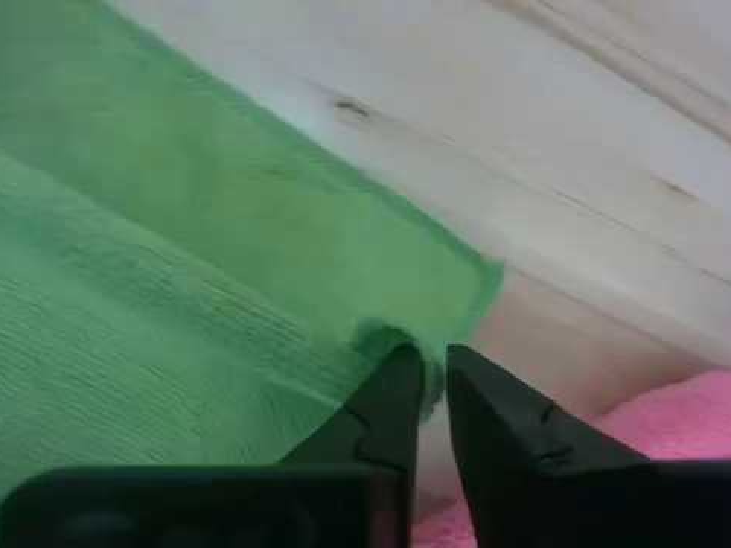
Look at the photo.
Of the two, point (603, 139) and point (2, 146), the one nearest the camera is point (2, 146).
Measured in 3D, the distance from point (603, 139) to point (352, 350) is 0.112 m.
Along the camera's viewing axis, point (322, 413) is 0.153 m out.
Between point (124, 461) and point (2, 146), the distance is 0.095 m.
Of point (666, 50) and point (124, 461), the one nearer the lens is point (124, 461).
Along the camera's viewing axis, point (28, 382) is 0.140 m out.
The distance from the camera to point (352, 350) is 0.152 m.
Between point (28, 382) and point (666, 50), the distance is 0.230 m.
